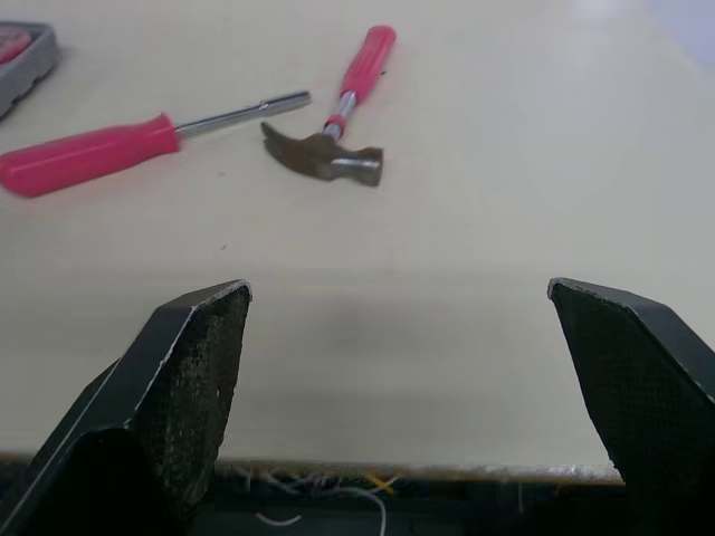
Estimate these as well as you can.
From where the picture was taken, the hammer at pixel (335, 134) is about 24.9 centimetres away.
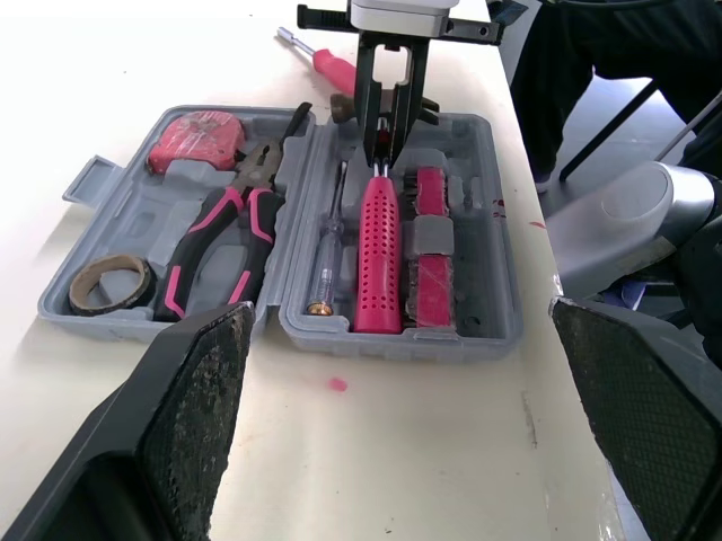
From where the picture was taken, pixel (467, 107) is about 36.3 centimetres away.
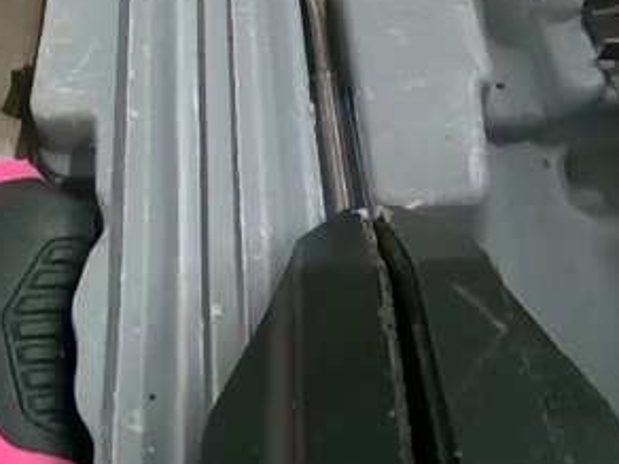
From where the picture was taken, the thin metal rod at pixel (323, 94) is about 12.0 centimetres away.
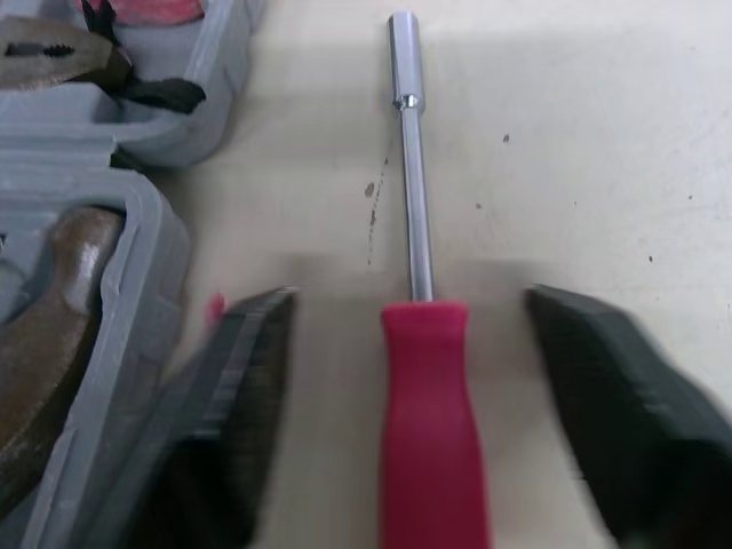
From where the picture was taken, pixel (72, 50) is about 12.8 centimetres away.
